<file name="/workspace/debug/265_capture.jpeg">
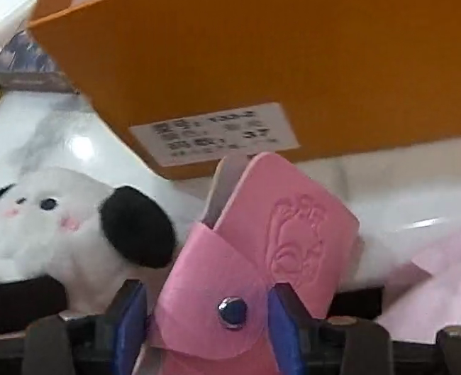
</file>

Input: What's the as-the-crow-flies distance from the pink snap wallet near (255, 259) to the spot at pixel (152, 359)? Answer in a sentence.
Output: Measured point to point, the pink snap wallet near (255, 259) and the spot at pixel (152, 359) are 4.0 centimetres apart.
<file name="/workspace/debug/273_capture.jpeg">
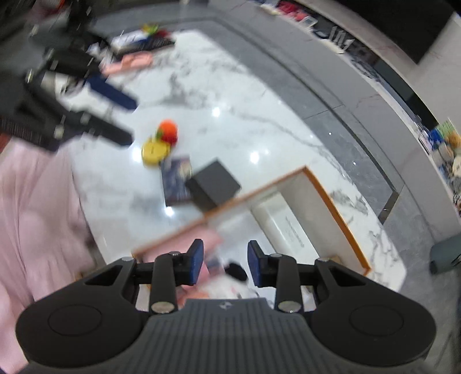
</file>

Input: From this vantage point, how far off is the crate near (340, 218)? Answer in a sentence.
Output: The photo places the crate near (340, 218) at a depth of 31.0 centimetres.
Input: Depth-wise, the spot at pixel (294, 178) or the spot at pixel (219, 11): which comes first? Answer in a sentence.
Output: Comparing the spot at pixel (294, 178) and the spot at pixel (219, 11), the smaller distance from the camera belongs to the spot at pixel (294, 178).
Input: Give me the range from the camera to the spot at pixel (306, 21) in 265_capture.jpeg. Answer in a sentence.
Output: The spot at pixel (306, 21) in 265_capture.jpeg sits 17.3 centimetres from the camera.
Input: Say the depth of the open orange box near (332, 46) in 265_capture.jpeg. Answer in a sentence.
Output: The depth of the open orange box near (332, 46) in 265_capture.jpeg is 18.2 centimetres.
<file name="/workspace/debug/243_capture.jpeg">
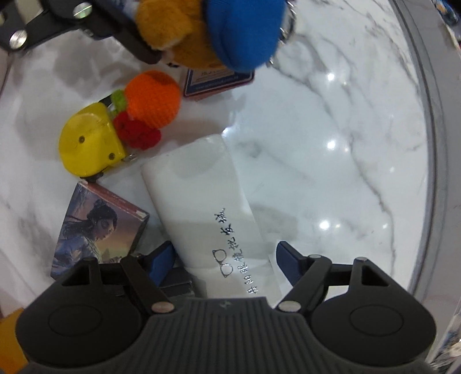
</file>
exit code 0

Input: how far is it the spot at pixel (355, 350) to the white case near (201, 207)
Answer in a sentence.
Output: From the spot at pixel (355, 350) to the white case near (201, 207) it is 9.8 centimetres.
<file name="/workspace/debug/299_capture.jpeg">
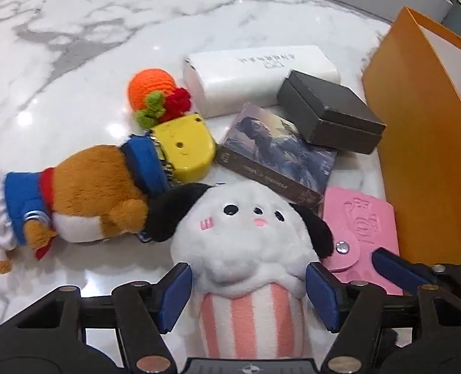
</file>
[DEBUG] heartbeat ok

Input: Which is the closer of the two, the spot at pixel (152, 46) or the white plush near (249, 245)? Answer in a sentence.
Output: Looking at the spot at pixel (152, 46) and the white plush near (249, 245), the camera sits closer to the white plush near (249, 245).
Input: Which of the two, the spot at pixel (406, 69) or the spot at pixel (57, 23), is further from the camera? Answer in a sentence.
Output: Of the spot at pixel (406, 69) and the spot at pixel (57, 23), the more distant from the viewpoint is the spot at pixel (57, 23).
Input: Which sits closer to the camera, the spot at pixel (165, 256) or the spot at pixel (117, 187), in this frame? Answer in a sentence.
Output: Comparing the spot at pixel (165, 256) and the spot at pixel (117, 187), the smaller distance from the camera belongs to the spot at pixel (117, 187).
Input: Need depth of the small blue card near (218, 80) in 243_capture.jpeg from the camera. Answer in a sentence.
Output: Relative to the camera, the small blue card near (218, 80) in 243_capture.jpeg sits at a depth of 12.2 centimetres.
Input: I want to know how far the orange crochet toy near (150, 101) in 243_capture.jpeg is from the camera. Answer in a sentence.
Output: Looking through the camera, the orange crochet toy near (150, 101) in 243_capture.jpeg is about 11.5 centimetres away.
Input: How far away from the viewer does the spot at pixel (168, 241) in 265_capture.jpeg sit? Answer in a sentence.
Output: The spot at pixel (168, 241) in 265_capture.jpeg sits 19.6 centimetres from the camera.
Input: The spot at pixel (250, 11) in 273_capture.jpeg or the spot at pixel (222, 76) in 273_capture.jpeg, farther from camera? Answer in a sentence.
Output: When the spot at pixel (250, 11) in 273_capture.jpeg and the spot at pixel (222, 76) in 273_capture.jpeg are compared by camera distance, the farther is the spot at pixel (250, 11) in 273_capture.jpeg.
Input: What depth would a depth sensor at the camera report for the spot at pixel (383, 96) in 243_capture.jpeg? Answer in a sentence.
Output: In camera coordinates, the spot at pixel (383, 96) in 243_capture.jpeg has a depth of 18.6 centimetres.
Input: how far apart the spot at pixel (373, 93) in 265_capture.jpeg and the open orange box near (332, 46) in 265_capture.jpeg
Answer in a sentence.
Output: A string stretched from the spot at pixel (373, 93) in 265_capture.jpeg to the open orange box near (332, 46) in 265_capture.jpeg would measure 3.1 centimetres.
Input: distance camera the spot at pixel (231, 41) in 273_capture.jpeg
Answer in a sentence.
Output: The camera is separated from the spot at pixel (231, 41) in 273_capture.jpeg by 143.8 centimetres.
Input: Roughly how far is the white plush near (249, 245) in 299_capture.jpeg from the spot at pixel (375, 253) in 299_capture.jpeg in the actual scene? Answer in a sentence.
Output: The distance separating the white plush near (249, 245) in 299_capture.jpeg and the spot at pixel (375, 253) in 299_capture.jpeg is roughly 11.1 centimetres.
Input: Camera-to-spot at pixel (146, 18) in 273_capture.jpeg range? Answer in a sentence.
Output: The distance from the camera to the spot at pixel (146, 18) in 273_capture.jpeg is 144.5 centimetres.
